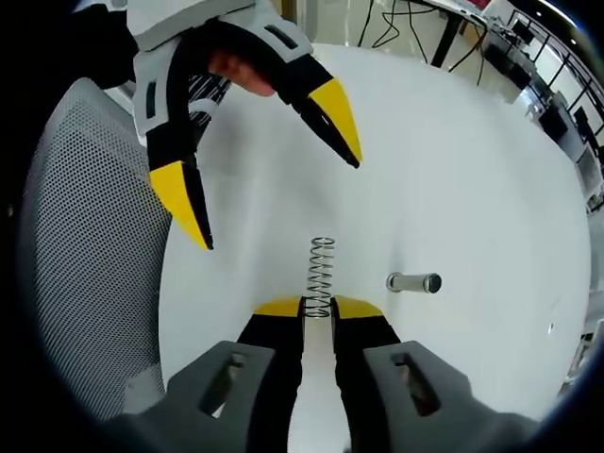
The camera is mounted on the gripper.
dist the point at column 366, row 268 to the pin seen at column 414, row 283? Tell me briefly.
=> I get 53 mm.
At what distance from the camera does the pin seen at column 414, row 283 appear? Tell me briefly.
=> Close to 105 mm.
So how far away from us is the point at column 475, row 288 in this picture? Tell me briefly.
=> I'd say 145 mm.
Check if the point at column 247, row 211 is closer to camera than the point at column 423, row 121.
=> yes
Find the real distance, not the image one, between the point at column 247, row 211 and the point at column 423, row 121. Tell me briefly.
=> Close to 243 mm.
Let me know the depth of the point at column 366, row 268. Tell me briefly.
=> Around 155 mm.
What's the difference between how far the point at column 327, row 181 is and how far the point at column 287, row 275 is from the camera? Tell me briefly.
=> Around 28 mm, I think.
